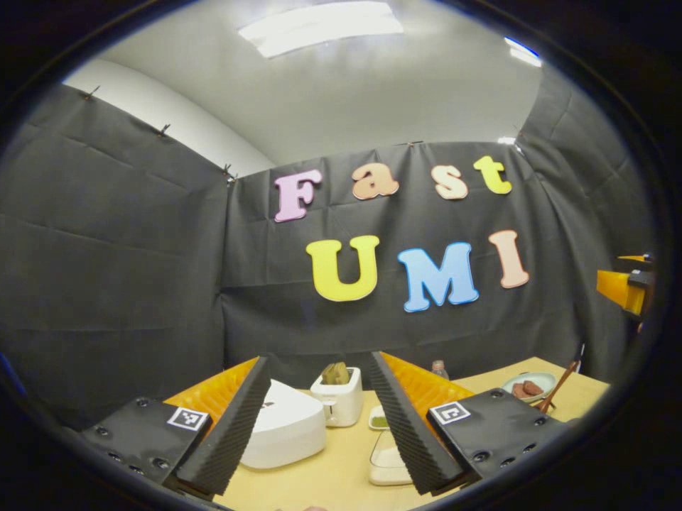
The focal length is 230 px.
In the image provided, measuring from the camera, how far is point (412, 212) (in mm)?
1130

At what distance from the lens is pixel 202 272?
1.125m

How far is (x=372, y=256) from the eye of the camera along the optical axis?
1099mm

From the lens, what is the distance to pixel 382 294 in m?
1.050

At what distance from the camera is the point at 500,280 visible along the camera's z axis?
905 millimetres

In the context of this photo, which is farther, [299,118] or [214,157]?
[299,118]

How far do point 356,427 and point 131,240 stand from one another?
1.247 metres

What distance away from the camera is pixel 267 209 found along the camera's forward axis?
1322 mm

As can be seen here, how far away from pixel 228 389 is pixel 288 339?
3.481ft

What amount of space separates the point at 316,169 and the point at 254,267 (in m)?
0.784

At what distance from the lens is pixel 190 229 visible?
1081mm

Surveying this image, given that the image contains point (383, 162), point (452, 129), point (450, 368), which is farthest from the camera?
point (452, 129)

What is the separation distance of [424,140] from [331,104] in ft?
4.336

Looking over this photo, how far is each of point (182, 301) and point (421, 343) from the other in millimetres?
1215

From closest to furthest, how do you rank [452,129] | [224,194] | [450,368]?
[450,368], [224,194], [452,129]

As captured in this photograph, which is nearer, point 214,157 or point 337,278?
point 337,278

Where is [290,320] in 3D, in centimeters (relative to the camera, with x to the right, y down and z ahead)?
(-25.1, 37.4, 108.1)

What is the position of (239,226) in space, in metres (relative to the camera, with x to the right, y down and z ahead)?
(-0.646, -0.212, 1.333)

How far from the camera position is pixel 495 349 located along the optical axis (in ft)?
2.675

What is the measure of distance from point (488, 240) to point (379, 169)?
740 mm

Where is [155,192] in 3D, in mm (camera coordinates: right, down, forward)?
(-945, -382, 841)

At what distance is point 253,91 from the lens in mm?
1679

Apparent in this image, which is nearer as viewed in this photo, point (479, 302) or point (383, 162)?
point (479, 302)
